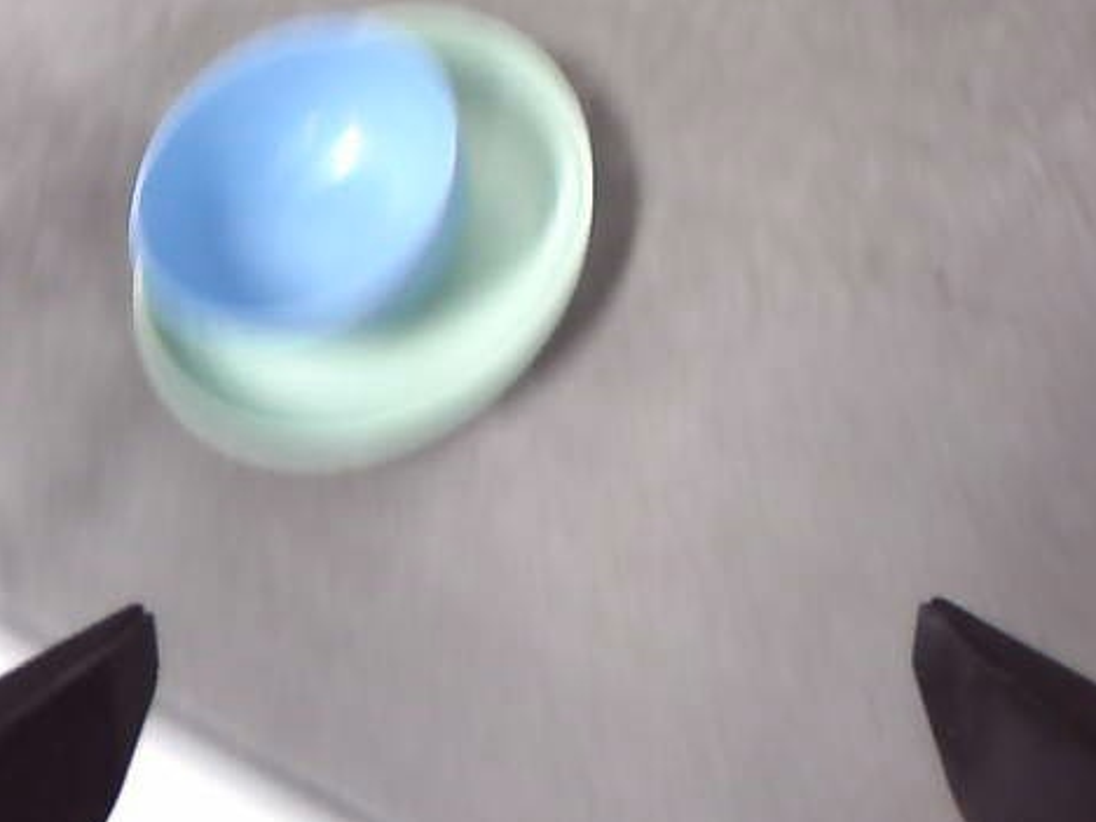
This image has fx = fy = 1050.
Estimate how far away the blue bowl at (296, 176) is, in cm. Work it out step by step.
Real size ≈ 12.6 cm
Edges: (139, 174), (453, 174)
Size in the image = 453 - 139 = 314 px
Distance from the camera = focal length * real size / size in the image = 1050 * 12.6 / 314 = 42.1 cm
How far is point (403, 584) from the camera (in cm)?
38.7
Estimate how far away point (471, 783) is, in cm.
35.5
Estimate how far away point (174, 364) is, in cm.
45.4
